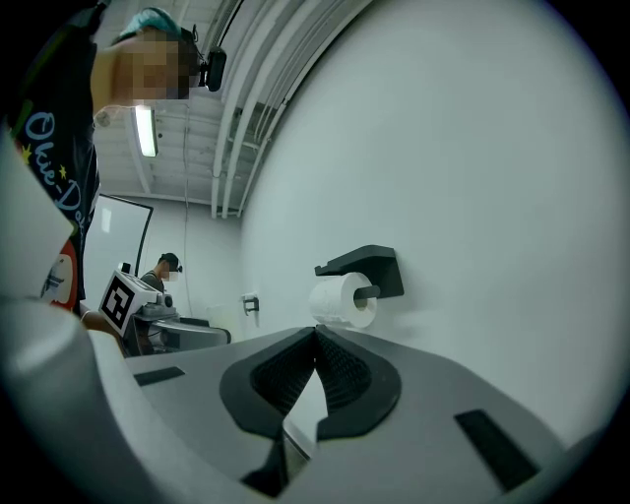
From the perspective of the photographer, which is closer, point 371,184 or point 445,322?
point 445,322

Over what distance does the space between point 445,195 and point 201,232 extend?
270.2 cm

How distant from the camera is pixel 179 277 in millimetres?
1595

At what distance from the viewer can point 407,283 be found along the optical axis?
0.268m

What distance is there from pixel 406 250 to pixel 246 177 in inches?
91.45

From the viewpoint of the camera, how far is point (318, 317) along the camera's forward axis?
28.8cm

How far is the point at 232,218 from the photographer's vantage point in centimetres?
237.2

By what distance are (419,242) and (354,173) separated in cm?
27.6

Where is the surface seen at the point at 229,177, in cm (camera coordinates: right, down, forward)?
(-106.5, -90.2, 158.4)

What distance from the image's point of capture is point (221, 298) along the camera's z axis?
1.792 meters

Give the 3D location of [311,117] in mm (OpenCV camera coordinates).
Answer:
(-25, -753, 677)

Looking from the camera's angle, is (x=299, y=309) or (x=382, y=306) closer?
(x=382, y=306)

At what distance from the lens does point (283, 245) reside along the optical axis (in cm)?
78.6

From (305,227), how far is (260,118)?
53.27 inches

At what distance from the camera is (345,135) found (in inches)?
17.65

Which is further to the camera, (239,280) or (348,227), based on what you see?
(239,280)

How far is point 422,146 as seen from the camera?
0.243 meters
